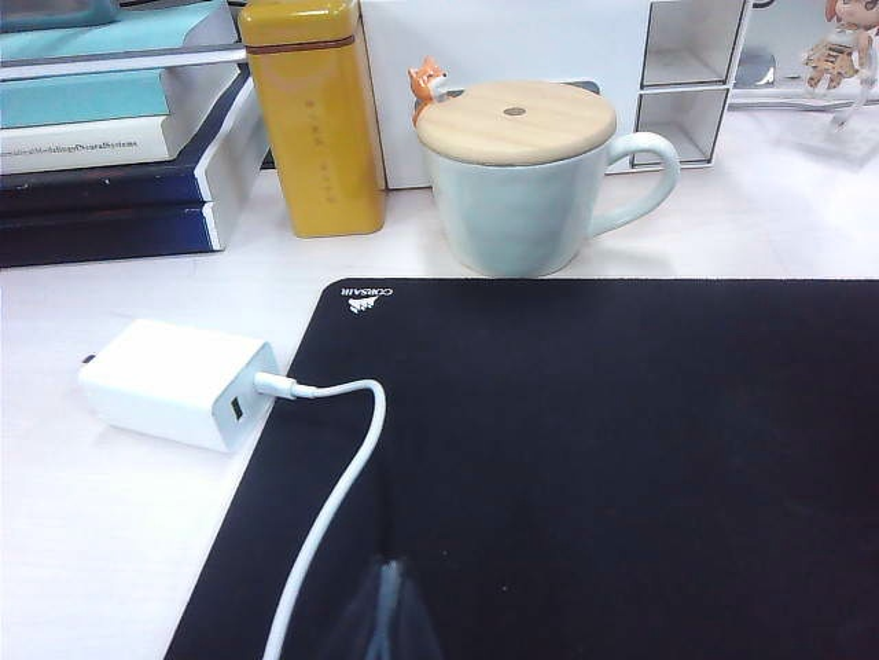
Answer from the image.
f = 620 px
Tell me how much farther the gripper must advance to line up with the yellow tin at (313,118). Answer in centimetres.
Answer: 30.4 cm.
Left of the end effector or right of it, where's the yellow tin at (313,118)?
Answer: Left.
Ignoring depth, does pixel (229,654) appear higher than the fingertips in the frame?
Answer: No.
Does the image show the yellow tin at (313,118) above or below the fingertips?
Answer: Above.
